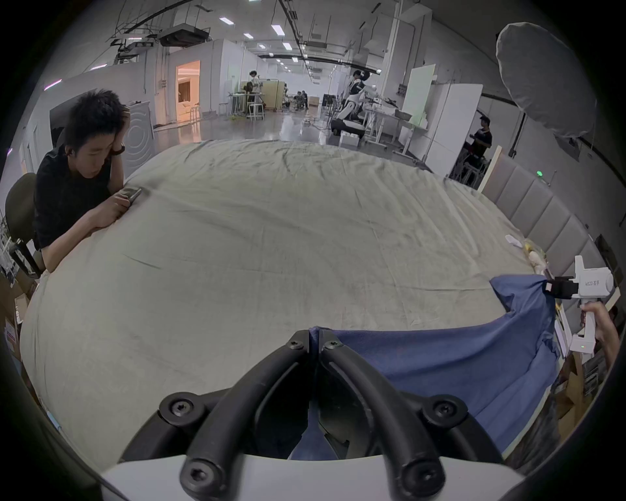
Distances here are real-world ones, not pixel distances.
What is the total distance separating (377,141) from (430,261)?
3867 millimetres

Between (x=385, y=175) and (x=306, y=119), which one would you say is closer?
(x=385, y=175)

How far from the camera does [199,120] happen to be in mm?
4151

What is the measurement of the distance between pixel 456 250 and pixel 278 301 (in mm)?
435

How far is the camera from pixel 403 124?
11.000 ft

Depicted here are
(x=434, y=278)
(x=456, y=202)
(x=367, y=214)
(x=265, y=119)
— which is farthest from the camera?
(x=265, y=119)

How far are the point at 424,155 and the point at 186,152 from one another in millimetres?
3804

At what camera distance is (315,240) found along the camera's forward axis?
0.32 meters

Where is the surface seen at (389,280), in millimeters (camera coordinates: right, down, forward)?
(122, 47, 279)

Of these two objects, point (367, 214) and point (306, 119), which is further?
point (306, 119)

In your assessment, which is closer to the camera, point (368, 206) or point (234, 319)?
point (234, 319)

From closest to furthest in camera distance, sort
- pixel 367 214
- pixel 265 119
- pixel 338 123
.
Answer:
pixel 367 214, pixel 338 123, pixel 265 119

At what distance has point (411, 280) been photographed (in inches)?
11.24

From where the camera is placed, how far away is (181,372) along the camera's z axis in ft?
0.46

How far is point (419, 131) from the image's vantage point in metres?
2.99

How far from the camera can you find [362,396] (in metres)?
0.05

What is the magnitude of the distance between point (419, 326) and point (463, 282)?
181mm

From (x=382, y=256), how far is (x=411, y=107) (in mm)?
4309

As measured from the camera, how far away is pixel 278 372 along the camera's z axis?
6.7 cm

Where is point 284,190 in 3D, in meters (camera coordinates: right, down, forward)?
(-0.069, -0.145, 0.426)

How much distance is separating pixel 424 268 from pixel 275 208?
1.038 ft

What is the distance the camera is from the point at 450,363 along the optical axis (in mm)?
158

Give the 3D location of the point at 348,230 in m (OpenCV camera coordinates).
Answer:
(0.067, -0.041, 0.352)
